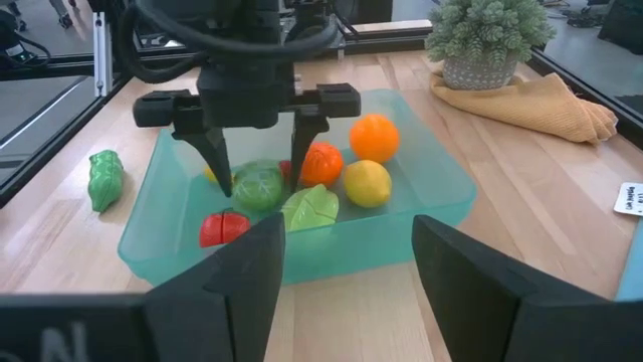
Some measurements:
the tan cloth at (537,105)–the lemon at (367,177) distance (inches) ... 10.4
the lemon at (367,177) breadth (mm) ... 43
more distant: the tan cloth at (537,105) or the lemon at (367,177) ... tan cloth
